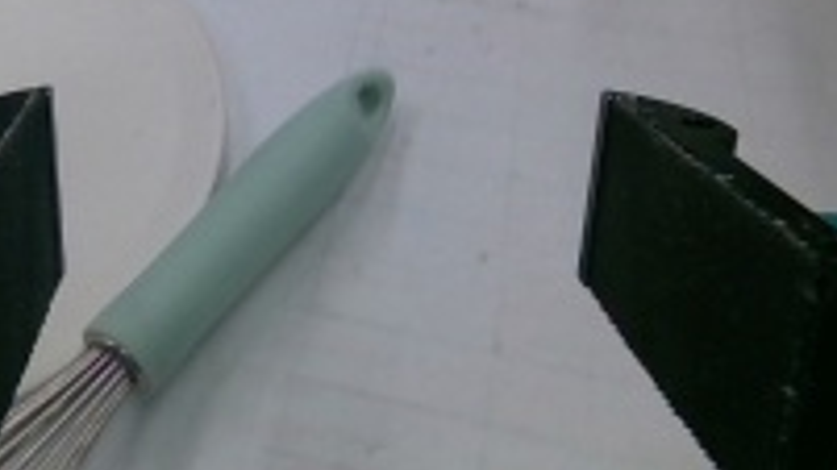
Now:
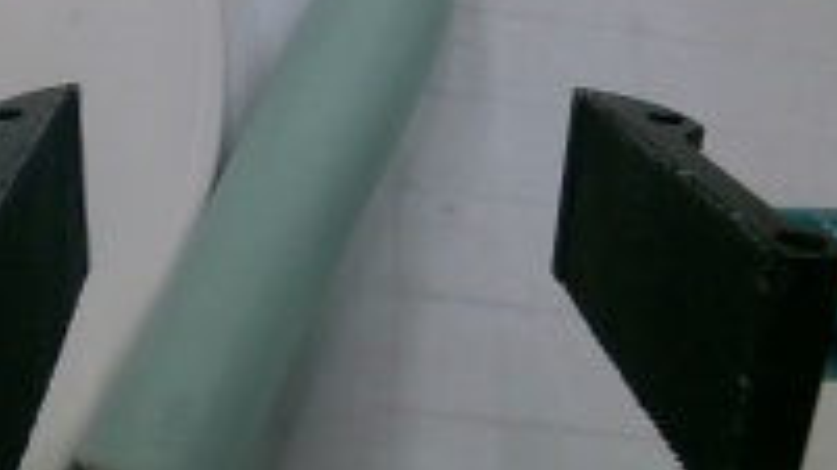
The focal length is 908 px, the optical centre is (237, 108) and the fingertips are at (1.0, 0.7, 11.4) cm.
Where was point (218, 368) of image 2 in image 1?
[177, 294]
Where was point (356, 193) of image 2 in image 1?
[289, 238]
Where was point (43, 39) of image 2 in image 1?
[116, 144]
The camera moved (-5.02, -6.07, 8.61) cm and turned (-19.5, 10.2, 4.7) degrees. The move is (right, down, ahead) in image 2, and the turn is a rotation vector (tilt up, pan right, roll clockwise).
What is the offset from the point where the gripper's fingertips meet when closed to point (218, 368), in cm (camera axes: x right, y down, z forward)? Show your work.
Match in image 1: (177, 294)
Lens distortion: small
With the camera's turn undone = (177, 294) rotated by (19.5, -10.2, -4.7) degrees = (14, -7)
Disparity in y = -7 − 368 = -375 px
Pixels from centre = -7 − 108 = -115 px
Depth = (focal length × move down − pixels from centre × move ahead) / disparity = (908 × (-6.07) − (-115) × 8.61) / (-375) = (-5511.56 − (-990.15)) / (-375) = -4521.41 / (-375) = 12.1 cm
Right of the camera = (x − centre x) × depth / focal length = (218 − 237) × 12.1 / 908 = -0.3 cm
Down from the camera = (y − centre y) × depth / focal length = (368 − 108) × 12.1 / 908 = 3.5 cm
Offset = (right, down, depth) − fingertips = (-0.3, 3.5, 12.1) − (1.0, 0.7, 11.4) = (-1.3, 2.8, 0.7) cm
If I closed now, would that point be between the fingertips? no
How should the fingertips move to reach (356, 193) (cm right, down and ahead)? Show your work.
Match in image 1: (289, 238)
Lens distortion: small
With the camera's turn undone = (289, 238) rotated by (19.5, -10.2, -4.7) degrees = (123, -73)
Disparity in y = -73 − 193 = -266 px
Pixels from centre = -73 − 108 = -181 px
Depth = (focal length × move down − pixels from centre × move ahead) / disparity = (908 × (-6.07) − (-181) × 8.61) / (-266) = (-5511.56 − (-1558.41)) / (-266) = -3953.15 / (-266) = 14.9 cm
Right of the camera = (x − centre x) × depth / focal length = (356 − 237) × 14.9 / 908 = 2.0 cm
Down from the camera = (y − centre y) × depth / focal length = (193 − 108) × 14.9 / 908 = 1.4 cm
Offset = (right, down, depth) − fingertips = (2.0, 1.4, 14.9) − (1.0, 0.7, 11.4) = (1.0, 0.7, 3.5) cm
If I closed now, would that point be between the fingertips? no
